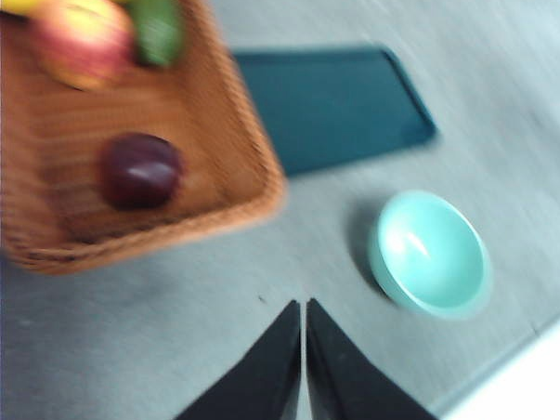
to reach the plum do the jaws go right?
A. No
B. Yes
A
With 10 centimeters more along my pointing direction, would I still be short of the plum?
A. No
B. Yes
B
